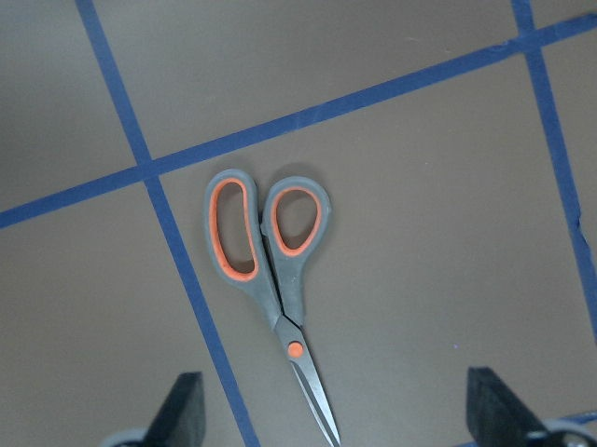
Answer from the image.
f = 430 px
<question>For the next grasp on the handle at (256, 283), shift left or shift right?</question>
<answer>left</answer>
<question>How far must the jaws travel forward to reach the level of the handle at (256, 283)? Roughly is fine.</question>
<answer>approximately 11 cm</answer>
